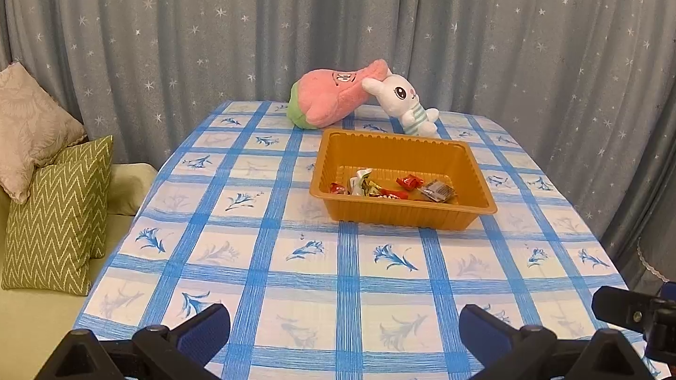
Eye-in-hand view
Horizontal direction for moving the blue-checked cloth at (x=355, y=267) to the orange plastic tray at (x=467, y=151)? (left/right)
Right.

From the camera's view, to reach the pink plush toy, which way must the orange plastic tray at (x=467, y=151) travel horizontally?
Left.

If a person carried the pink plush toy to the blue-checked cloth at (x=355, y=267), would they be moving it farther from the camera or closer to the camera?
Closer.

As the camera sees it, how much left or right, up or down, and forward or back does the white rabbit plush at (x=404, y=104) need to travel to get to the orange plastic tray at (x=467, y=151)? [cm]
Right 9.6 cm, down 12.2 cm, back 11.1 cm.

Is the orange plastic tray at (x=467, y=151) less than 10 cm wide from edge to edge? Reply YES or NO.
NO.

in the photo, does the orange plastic tray at (x=467, y=151) have to go down or up to get to the blue-checked cloth at (x=355, y=267)?
Down.

For moving the pink plush toy to the blue-checked cloth at (x=355, y=267), state the direction in the image: up or down.
Down.

